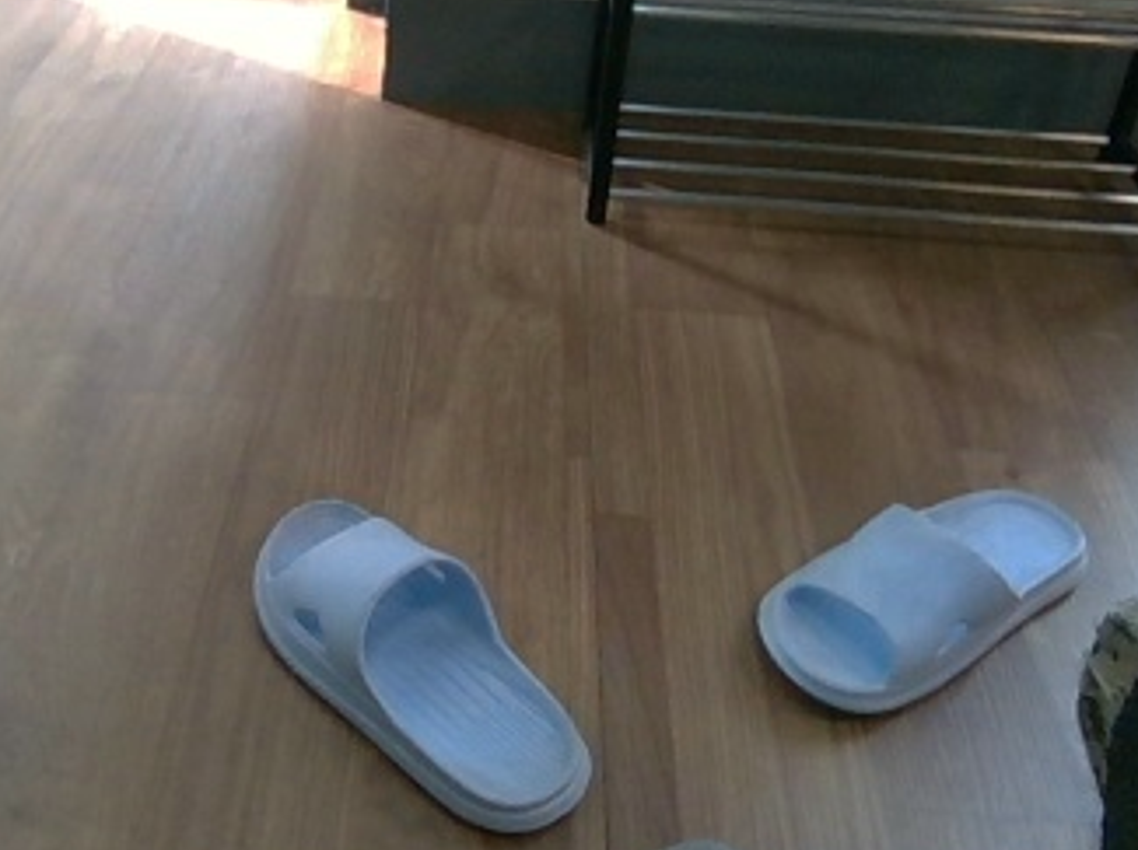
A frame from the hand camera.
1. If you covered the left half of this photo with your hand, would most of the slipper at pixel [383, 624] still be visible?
no
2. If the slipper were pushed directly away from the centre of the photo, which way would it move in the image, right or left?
left
